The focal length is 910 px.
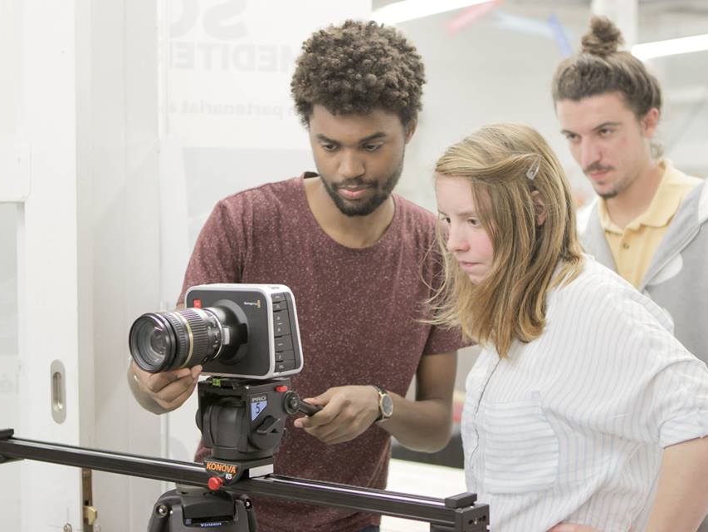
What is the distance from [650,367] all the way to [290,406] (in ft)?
1.49

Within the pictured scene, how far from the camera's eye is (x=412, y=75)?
62.2 inches

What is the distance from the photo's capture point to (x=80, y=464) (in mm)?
1211

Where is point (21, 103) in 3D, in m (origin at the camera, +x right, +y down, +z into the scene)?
(-0.64, -0.31, 1.77)

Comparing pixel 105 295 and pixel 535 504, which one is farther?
pixel 105 295

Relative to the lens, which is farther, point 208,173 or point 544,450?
point 208,173

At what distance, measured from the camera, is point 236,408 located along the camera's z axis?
110 centimetres

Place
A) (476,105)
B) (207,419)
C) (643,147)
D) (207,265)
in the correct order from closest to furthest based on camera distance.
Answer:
1. (207,419)
2. (207,265)
3. (643,147)
4. (476,105)

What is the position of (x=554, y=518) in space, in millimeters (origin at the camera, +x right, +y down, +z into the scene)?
(269, 337, 1213)

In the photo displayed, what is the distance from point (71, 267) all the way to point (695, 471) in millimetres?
1145

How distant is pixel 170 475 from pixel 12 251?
2.97 ft

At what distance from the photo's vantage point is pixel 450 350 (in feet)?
5.40

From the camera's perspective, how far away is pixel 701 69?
681cm

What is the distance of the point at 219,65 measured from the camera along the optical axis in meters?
1.92

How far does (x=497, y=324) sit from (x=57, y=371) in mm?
867

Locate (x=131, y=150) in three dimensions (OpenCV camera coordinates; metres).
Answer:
(-0.47, -0.25, 1.94)

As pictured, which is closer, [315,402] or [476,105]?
[315,402]

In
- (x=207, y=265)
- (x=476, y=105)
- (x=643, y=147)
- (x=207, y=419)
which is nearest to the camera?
(x=207, y=419)

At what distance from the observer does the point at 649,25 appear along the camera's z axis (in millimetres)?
6760

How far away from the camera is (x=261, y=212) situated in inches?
61.6

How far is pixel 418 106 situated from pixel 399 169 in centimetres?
13

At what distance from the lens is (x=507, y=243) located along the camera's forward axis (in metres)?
1.29

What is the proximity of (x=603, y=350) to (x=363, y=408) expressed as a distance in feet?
1.21
